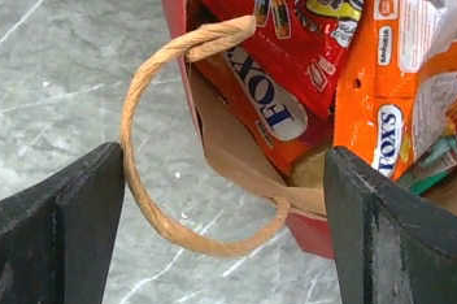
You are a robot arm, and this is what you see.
For the fingertips to be even with the orange packet @ x=408, y=83, the arm must advance 4 in.
Laterally, the orange packet @ x=408, y=83 lies away from the gripper tips by 4 in to the right.
